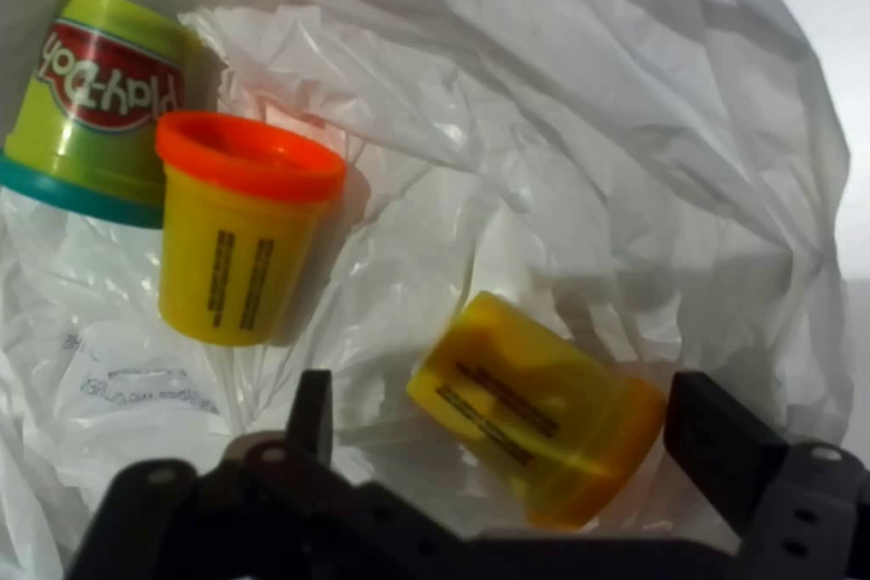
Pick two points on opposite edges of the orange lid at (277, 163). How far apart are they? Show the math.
True size ~ 4.9 cm
Edges: (156, 134), (343, 180)
Apparent size = sqrt((343 - 156)**2 + (180 - 134)**2) = 193 px
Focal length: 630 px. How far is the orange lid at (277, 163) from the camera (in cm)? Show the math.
Depth = focal length * true size / apparent size = 630 * 4.9 / 193 = 16.0 cm
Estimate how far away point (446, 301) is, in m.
0.195
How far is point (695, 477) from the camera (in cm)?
14.6
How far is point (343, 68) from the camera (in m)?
0.167
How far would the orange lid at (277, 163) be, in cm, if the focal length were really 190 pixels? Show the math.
Depth = focal length * true size / apparent size = 190 * 4.9 / 193 = 4.8 cm
